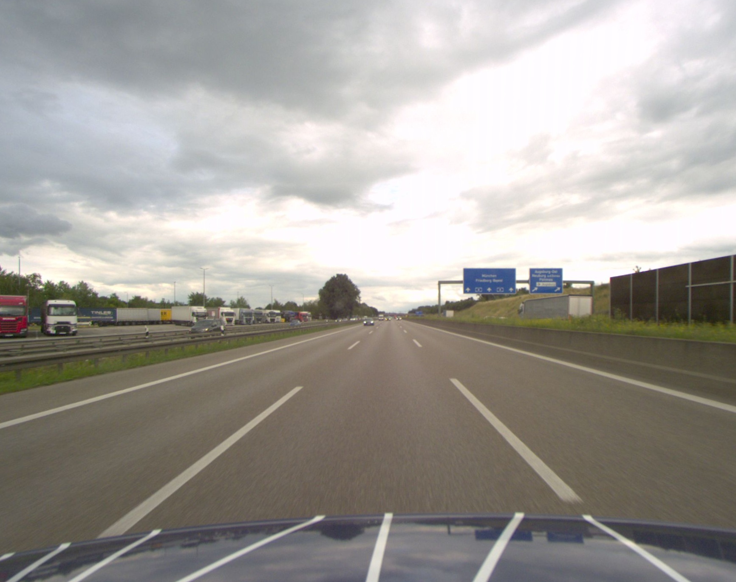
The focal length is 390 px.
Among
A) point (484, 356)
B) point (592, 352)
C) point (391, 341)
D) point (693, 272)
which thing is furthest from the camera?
point (693, 272)

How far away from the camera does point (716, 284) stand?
36.0m

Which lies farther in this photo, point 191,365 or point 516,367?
point 191,365

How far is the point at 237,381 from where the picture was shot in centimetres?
1067

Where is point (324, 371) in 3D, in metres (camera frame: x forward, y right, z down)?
(12.02, -1.30, 2.52)

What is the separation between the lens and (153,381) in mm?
11232

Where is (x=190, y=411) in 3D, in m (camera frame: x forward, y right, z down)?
(7.31, -3.31, 2.27)

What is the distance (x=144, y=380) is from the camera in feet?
37.3

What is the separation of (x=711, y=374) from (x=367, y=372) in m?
7.88

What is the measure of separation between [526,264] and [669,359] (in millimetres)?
59136

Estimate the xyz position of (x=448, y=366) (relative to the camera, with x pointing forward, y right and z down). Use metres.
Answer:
(11.89, 2.58, 2.38)

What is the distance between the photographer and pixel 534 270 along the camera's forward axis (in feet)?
207

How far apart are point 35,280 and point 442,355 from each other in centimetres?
7475

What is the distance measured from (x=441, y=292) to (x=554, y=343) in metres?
51.1

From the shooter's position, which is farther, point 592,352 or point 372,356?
point 372,356

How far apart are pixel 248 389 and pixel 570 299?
3945 cm

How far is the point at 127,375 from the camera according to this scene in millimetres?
12831

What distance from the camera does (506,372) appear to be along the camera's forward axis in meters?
10.4

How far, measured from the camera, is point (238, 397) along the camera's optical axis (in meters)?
8.48

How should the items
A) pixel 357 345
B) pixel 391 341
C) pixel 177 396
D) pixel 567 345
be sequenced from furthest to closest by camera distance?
pixel 391 341 > pixel 357 345 > pixel 567 345 > pixel 177 396

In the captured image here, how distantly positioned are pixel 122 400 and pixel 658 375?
11507 mm

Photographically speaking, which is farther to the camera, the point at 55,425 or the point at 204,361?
the point at 204,361

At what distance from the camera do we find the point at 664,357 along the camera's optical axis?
25.5 feet
